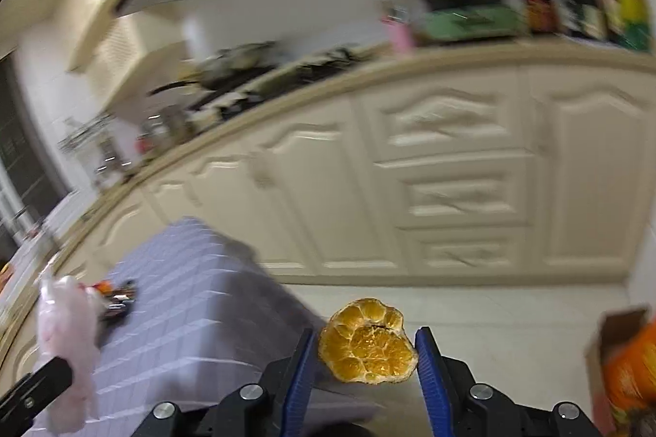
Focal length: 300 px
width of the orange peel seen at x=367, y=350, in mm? My estimate is 36 millimeters.
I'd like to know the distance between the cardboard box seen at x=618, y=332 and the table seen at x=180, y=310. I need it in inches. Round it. About 39 inches.
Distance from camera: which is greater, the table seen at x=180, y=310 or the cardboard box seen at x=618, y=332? It's the cardboard box.
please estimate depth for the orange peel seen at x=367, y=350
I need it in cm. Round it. Estimated at 11 centimeters.
